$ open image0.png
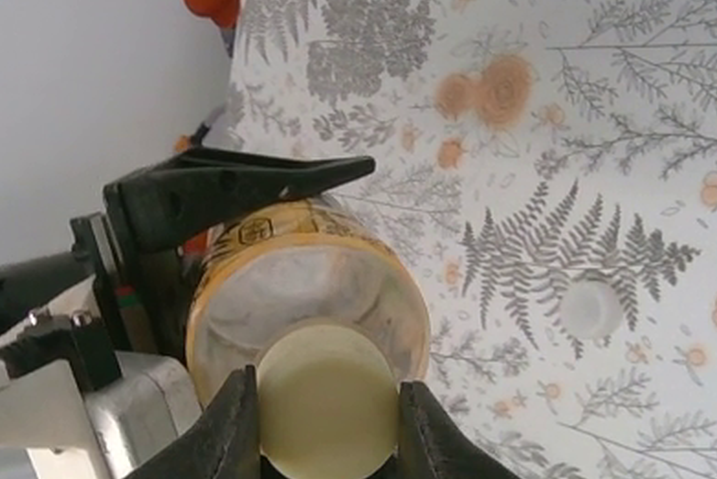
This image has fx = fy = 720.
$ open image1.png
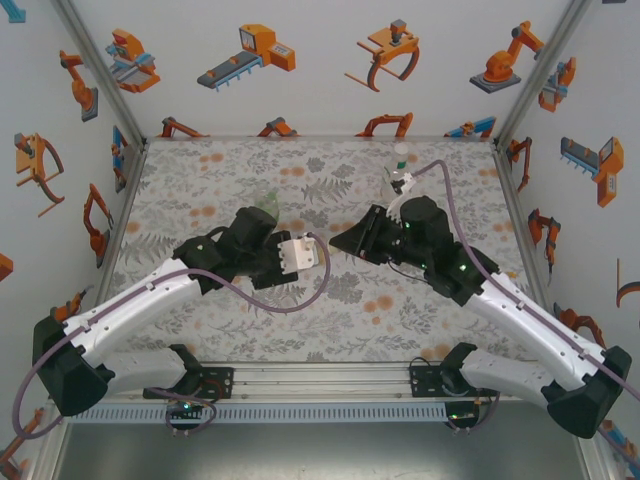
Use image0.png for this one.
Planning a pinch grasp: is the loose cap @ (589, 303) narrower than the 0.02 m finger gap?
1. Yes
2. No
2.
